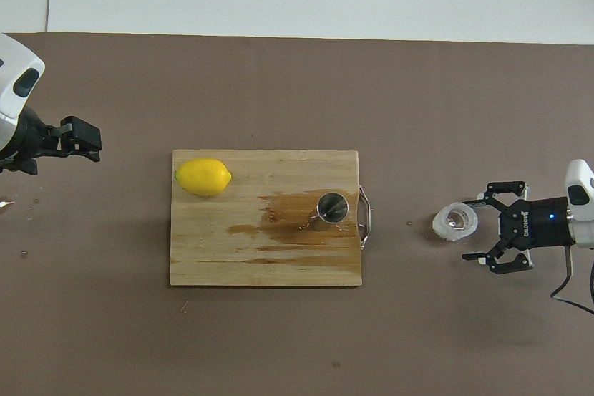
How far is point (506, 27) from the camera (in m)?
0.942
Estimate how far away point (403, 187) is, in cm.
89.3
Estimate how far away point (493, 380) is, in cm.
85.0
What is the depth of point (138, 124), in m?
0.901
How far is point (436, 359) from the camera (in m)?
0.855
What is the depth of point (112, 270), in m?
0.863
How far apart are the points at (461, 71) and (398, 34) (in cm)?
13.8
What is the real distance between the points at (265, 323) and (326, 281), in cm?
13.0
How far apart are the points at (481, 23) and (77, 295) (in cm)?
91.1
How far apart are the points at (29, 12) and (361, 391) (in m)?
0.930
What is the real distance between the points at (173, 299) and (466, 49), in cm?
72.2
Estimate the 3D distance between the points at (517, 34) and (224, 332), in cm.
78.8
